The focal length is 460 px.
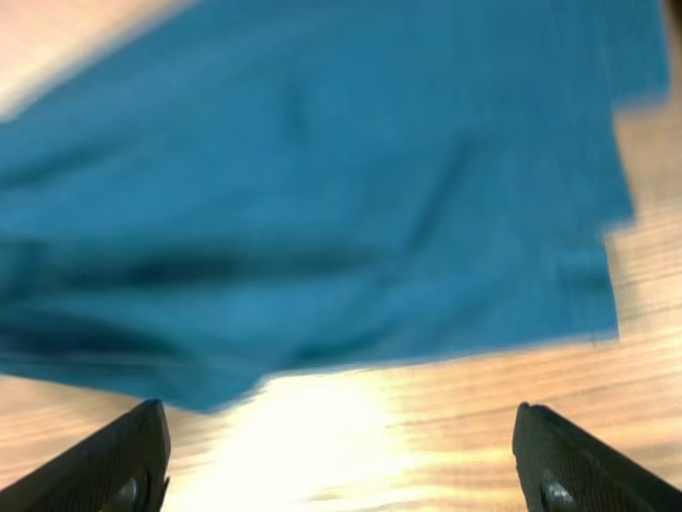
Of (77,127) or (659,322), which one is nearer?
(659,322)

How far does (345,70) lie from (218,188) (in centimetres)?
10.4

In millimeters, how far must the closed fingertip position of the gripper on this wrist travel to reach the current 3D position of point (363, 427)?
220

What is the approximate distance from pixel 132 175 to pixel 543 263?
25.0 cm

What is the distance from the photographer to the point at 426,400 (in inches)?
11.16

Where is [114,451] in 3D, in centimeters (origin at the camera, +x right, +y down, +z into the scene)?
(-3.5, 3.1, 7.3)

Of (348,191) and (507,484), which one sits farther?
(507,484)

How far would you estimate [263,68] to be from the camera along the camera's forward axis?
25.7 cm

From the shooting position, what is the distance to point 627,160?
0.733ft

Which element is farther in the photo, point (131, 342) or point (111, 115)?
point (131, 342)

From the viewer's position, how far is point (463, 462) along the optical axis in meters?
0.288

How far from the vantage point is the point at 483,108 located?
232 millimetres

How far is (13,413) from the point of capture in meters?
0.391

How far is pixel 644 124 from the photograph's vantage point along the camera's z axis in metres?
0.218

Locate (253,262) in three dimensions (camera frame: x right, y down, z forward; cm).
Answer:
(-5.4, 0.4, 29.0)

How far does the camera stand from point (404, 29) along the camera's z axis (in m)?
0.225

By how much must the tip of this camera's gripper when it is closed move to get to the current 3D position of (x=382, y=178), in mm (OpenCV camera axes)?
(22, -77, 160)

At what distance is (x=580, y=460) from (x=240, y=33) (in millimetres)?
259

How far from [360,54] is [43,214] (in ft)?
0.809

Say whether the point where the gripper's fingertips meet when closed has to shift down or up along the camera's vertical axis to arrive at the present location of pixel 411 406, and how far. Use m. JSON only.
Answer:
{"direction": "down", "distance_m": 0.059}

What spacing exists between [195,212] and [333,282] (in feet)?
0.322

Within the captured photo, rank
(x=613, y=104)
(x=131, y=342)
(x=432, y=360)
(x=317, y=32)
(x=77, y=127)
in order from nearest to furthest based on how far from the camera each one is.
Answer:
(x=613, y=104)
(x=317, y=32)
(x=432, y=360)
(x=77, y=127)
(x=131, y=342)

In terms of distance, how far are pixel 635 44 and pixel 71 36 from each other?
32.0 centimetres

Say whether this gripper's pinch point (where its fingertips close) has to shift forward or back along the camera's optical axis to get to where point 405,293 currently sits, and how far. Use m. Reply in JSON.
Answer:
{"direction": "forward", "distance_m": 0.173}

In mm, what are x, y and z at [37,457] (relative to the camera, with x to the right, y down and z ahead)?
(-259, 172, 396)

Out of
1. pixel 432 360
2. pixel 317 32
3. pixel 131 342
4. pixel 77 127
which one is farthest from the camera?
pixel 131 342

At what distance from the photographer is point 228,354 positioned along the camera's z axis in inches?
12.26
